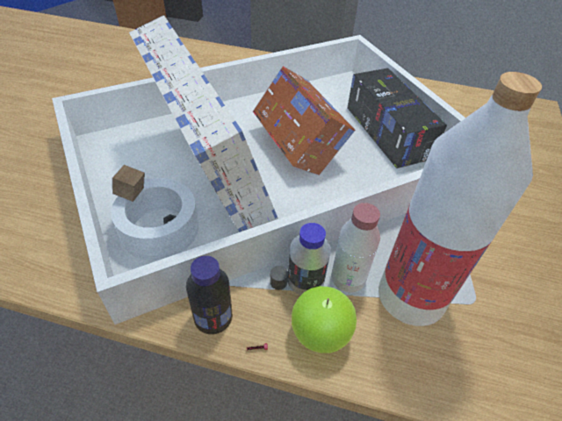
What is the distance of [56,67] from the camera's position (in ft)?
2.936

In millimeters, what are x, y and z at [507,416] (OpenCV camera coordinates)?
(245, 222, 458)

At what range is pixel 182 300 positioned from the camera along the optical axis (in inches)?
21.15

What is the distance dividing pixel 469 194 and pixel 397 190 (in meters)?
0.234

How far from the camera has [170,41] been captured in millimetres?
574

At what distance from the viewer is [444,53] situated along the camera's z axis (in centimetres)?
241.8

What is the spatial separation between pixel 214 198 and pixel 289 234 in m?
0.163

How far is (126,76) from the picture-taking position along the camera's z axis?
88.2 cm

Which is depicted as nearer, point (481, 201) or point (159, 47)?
point (481, 201)

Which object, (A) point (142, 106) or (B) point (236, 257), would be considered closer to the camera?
(B) point (236, 257)

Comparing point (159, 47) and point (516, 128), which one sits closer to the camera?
point (516, 128)

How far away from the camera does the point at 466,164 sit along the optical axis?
35.3cm

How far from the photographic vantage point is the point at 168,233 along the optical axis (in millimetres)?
543

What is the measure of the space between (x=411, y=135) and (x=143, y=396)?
935mm

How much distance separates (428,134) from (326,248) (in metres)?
0.307

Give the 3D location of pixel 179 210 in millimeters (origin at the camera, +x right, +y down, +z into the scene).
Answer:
(-149, -1, 623)

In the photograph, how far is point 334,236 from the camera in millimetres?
601
